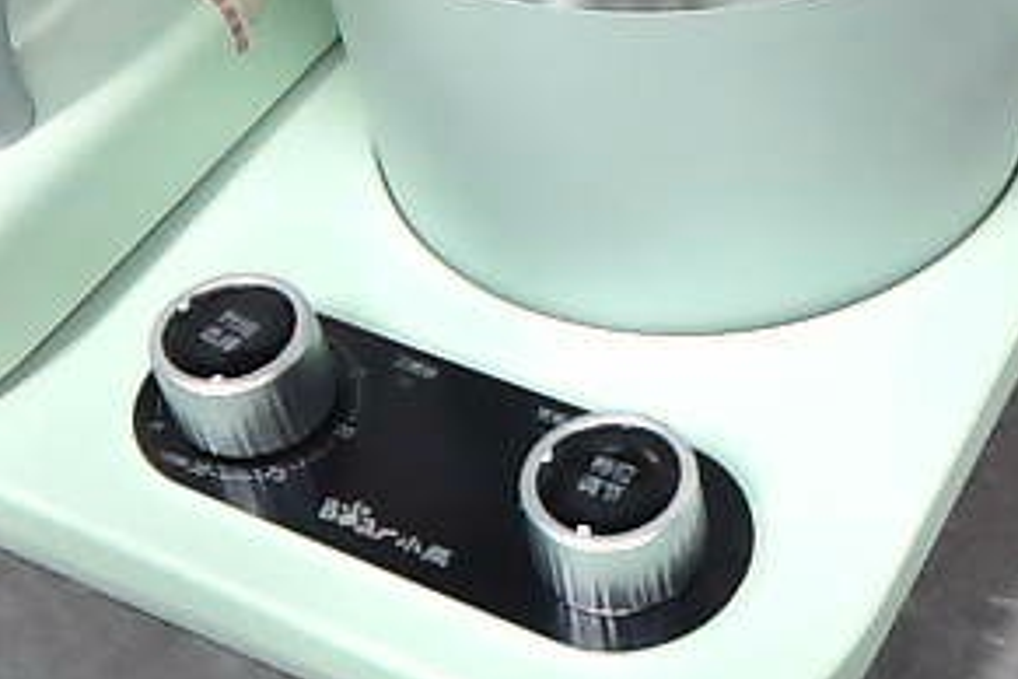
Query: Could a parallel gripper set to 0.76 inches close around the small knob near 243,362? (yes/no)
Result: No
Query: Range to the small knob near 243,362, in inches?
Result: Seen from the camera, the small knob near 243,362 lies at a depth of 12.0 inches.
